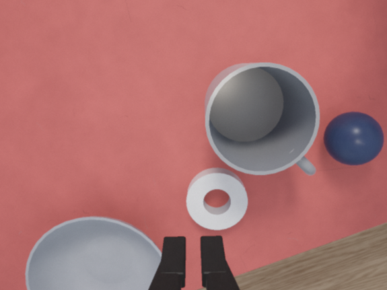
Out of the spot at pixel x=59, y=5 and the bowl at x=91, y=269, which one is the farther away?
The bowl at x=91, y=269
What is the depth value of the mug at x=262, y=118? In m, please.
0.349 m
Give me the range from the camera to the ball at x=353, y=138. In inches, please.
11.9 in
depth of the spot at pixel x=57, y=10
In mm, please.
331 mm
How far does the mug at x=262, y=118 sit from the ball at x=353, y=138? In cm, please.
9.5 cm
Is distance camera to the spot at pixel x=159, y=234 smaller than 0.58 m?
Yes
